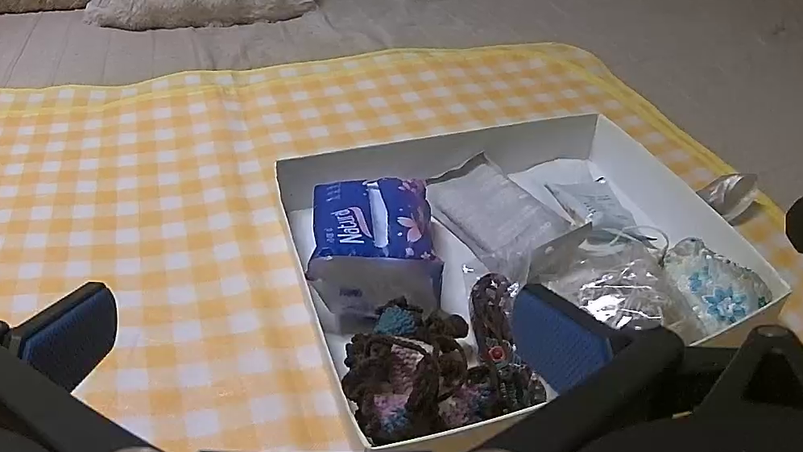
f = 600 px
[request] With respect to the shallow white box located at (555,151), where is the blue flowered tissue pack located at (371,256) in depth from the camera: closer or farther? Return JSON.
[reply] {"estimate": "closer"}
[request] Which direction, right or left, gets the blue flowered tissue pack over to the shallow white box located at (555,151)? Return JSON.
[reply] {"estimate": "right"}
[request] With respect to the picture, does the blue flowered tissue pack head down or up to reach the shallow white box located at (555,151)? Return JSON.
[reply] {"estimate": "up"}
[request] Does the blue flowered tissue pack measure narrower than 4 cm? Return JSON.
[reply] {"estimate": false}
